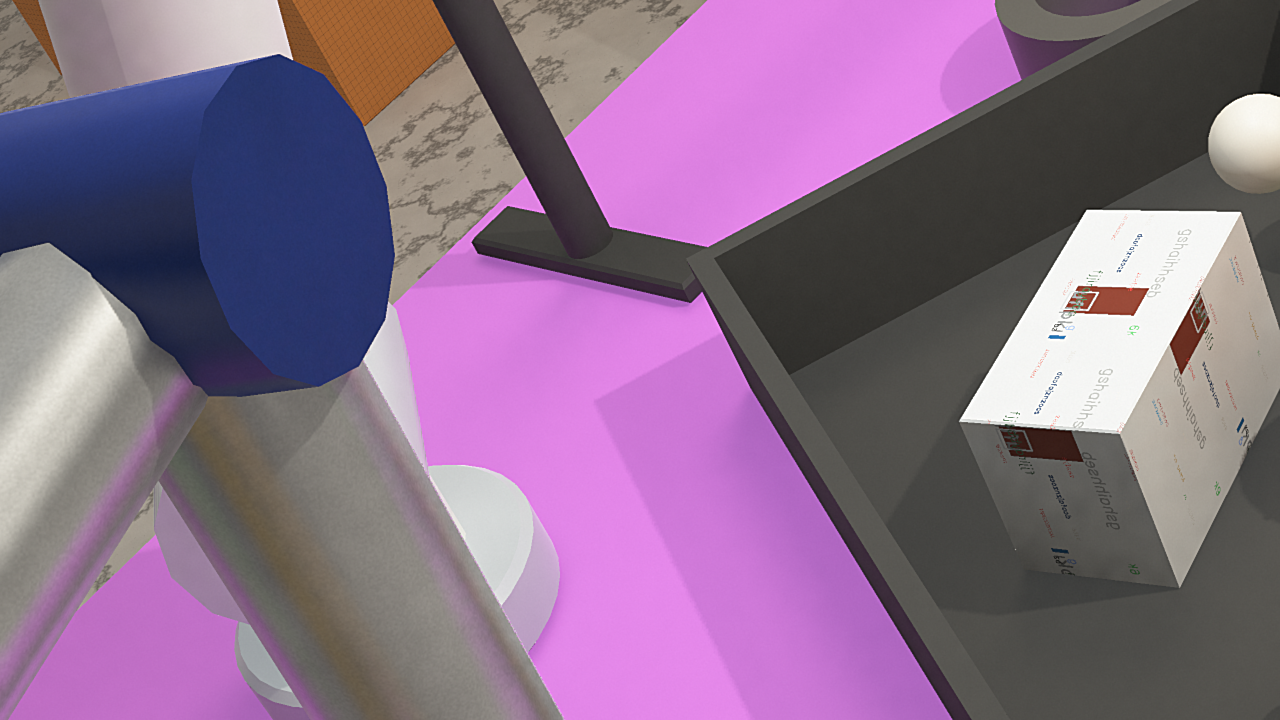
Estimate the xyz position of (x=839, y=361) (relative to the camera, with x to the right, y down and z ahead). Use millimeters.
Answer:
(87, 1, 1060)

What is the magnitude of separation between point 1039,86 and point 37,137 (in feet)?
2.123

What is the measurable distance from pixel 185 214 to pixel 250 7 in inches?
17.30

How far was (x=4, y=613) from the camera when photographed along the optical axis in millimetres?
417

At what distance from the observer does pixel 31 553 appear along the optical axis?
1.380 ft

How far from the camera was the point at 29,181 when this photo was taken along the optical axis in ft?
1.463

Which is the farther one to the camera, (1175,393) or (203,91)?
(1175,393)

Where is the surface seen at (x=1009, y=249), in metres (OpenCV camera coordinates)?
(0.162, -0.049, 1.066)

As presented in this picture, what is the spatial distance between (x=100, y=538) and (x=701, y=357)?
68.8cm

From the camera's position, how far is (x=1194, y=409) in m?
0.875

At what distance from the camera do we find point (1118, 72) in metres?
1.036

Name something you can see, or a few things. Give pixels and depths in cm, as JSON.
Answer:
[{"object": "box", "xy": [1129, 395], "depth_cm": 84.3}]

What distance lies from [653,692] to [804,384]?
174mm

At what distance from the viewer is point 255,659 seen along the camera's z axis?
1011 mm

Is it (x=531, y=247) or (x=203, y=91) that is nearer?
(x=203, y=91)

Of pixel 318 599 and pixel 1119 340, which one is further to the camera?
pixel 1119 340

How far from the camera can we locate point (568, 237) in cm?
118.7

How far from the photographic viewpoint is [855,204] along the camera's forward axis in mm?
1034
